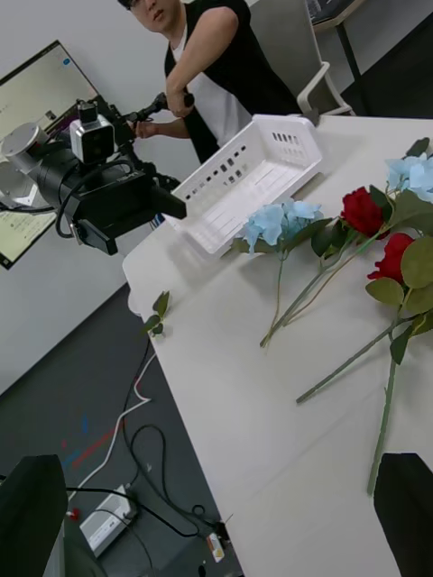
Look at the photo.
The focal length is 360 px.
From this vantage point, how far off is point (256, 265)?
around 73.0 cm

From this vantage point, how far off is point (330, 117)?
around 95.7 cm

From this vantage point, how far off is point (419, 115)?
around 201.9 cm

From this vantage point, how far off is point (62, 81)?
around 197.6 cm

From this vantage point, how far off is point (192, 198)?
around 98.7 cm

From this vantage point, how far off is point (239, 536)?
around 41.5 cm

Where along the depth axis is point (50, 125), counting from the camera?
around 195.0 cm

